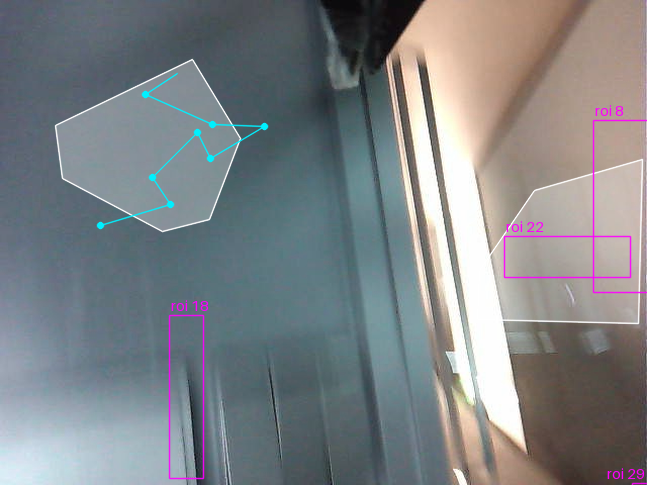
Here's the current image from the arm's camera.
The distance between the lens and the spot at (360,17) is 7.7 cm.
